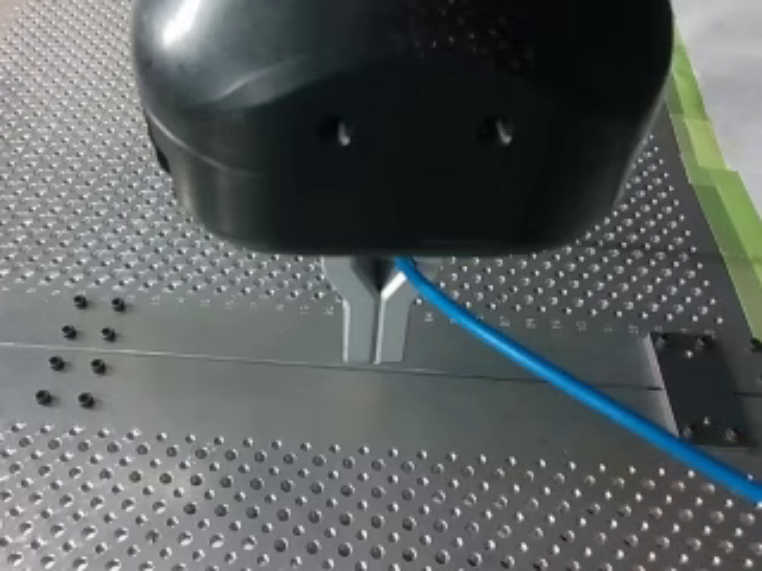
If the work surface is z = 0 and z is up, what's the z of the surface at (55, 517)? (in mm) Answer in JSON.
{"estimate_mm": 0}
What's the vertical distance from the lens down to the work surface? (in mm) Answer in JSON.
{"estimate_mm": 439}
